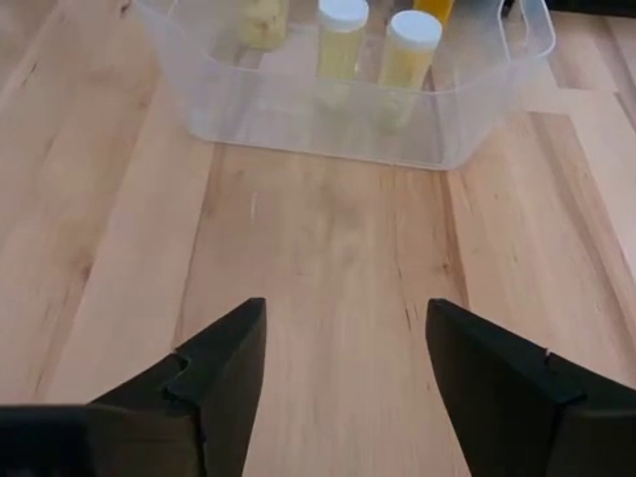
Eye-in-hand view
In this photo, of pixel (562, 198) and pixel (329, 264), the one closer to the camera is pixel (329, 264).
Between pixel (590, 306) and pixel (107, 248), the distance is 24.3 cm.
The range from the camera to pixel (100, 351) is 18.4 cm.
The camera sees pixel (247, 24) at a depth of 30.3 cm.
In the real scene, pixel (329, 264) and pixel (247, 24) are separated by 19.4 cm, point to point.
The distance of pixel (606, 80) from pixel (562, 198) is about 13.3 cm.
